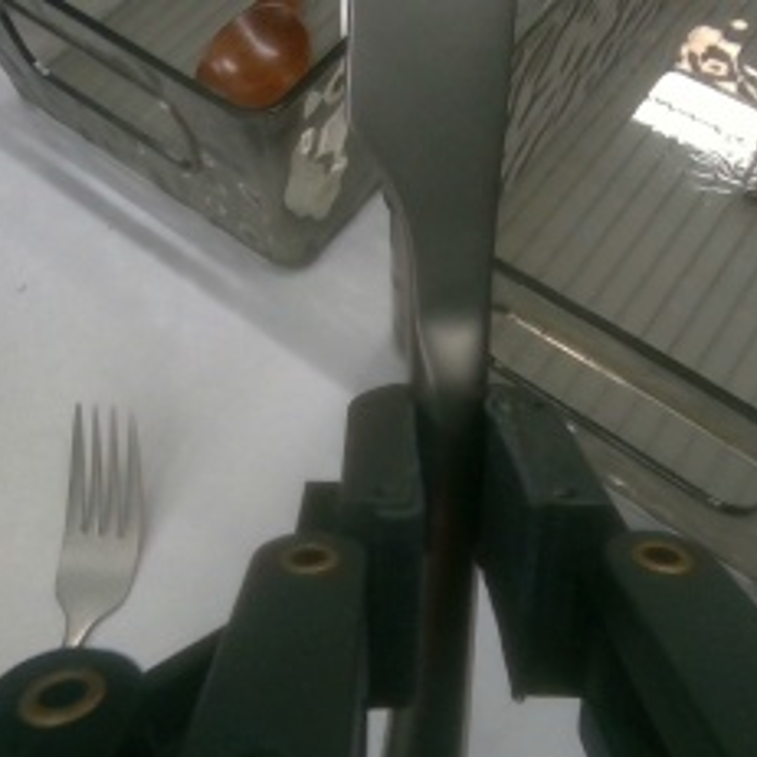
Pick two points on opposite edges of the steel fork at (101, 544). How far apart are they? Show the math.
Physical size ≈ 6.7 cm
Endpoints: (93, 627), (116, 411)
Apparent size = √((116 − 93)² + (627 − 411)²) = 217 px
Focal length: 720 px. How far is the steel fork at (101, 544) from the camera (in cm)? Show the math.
Depth = focal length × physical size / apparent size = 720 × 6.7 / 217 = 22.2 cm
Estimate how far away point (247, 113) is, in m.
0.183
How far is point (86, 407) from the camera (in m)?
0.234
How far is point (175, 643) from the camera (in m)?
0.205
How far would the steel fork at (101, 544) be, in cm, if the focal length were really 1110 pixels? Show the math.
Depth = focal length × physical size / apparent size = 1110 × 6.7 / 217 = 34.3 cm
